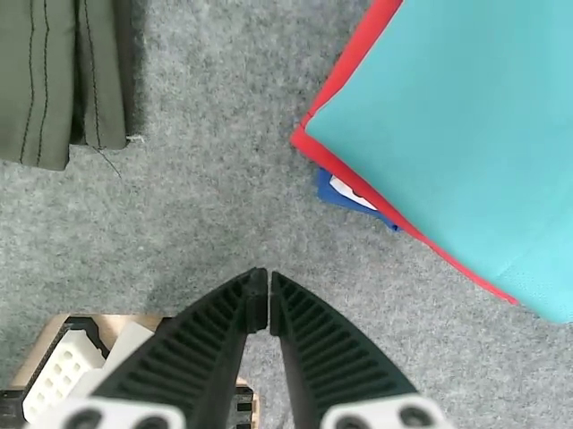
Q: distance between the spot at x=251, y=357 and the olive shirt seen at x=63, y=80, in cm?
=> 19.1 cm.
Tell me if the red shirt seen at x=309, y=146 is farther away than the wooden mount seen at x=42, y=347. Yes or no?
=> No.
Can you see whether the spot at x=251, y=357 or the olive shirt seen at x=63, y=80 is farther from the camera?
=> The spot at x=251, y=357.
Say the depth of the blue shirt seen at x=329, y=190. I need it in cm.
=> 21.4 cm.
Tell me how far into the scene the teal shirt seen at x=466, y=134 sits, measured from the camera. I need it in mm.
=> 162 mm.
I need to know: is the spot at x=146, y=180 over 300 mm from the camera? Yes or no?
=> No.
